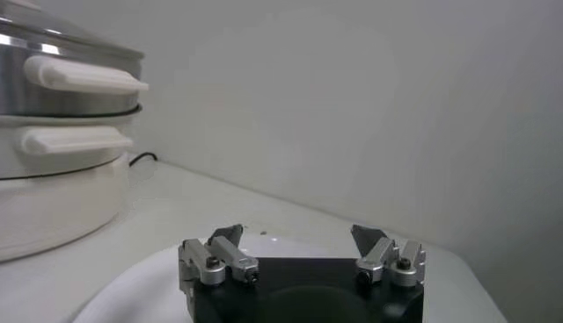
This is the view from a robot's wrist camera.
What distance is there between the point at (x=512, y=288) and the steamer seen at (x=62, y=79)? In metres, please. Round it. ~0.72 m
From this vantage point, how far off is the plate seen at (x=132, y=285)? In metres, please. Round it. I'd estimate 0.26 m.
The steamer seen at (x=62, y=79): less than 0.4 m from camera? yes
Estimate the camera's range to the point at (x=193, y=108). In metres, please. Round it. Around 0.60 m.
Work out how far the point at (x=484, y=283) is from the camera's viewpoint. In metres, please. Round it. I'd estimate 0.53 m.
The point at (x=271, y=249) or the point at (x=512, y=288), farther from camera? The point at (x=512, y=288) is more distant.
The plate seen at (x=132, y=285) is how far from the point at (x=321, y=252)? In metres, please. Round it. 0.25 m or so.
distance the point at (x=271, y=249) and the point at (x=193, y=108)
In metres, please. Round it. Roughly 0.37 m.
